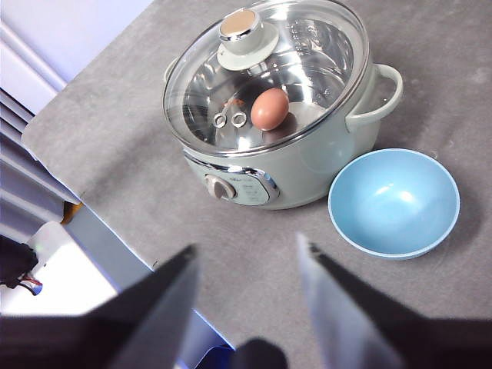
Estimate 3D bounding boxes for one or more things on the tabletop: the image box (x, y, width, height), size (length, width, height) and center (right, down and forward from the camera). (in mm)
1. light blue bowl: [328, 148, 132, 112]; [116, 109, 53]; [154, 25, 364] mm

